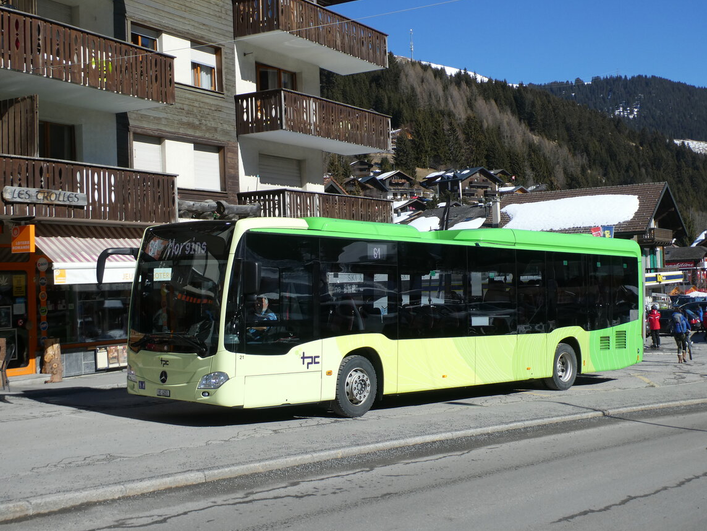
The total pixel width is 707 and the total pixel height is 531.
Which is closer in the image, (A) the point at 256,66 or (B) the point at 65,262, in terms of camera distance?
(B) the point at 65,262

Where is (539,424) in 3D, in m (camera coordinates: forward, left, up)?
(11.88, -2.68, -2.29)

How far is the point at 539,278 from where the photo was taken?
51.2ft

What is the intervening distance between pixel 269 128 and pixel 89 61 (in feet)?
21.3

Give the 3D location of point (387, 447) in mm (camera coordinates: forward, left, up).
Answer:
(9830, -403, -2176)

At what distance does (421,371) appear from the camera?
13174 mm

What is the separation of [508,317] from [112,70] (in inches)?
429

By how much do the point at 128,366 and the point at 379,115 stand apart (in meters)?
18.1

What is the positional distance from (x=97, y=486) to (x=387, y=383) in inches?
231

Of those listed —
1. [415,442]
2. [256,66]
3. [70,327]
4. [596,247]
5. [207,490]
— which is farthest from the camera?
[256,66]

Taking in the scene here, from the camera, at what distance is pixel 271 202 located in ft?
78.1

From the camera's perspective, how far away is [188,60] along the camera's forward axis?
2309 centimetres

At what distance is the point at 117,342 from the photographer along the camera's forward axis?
69.5 feet

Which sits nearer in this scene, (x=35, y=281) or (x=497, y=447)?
(x=497, y=447)

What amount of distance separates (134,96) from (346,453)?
13.0 meters

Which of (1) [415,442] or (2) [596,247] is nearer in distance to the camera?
(1) [415,442]

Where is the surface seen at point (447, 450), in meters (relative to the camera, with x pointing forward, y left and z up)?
(9.97, -1.14, -2.24)

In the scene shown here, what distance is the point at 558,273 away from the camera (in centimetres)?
1601

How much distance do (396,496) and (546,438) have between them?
4070 mm

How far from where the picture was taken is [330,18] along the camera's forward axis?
83.9ft

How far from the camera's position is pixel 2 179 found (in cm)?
1683

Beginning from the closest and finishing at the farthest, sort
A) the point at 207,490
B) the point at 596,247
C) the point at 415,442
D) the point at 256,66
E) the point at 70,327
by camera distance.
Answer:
the point at 207,490
the point at 415,442
the point at 596,247
the point at 70,327
the point at 256,66

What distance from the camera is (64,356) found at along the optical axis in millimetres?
19597
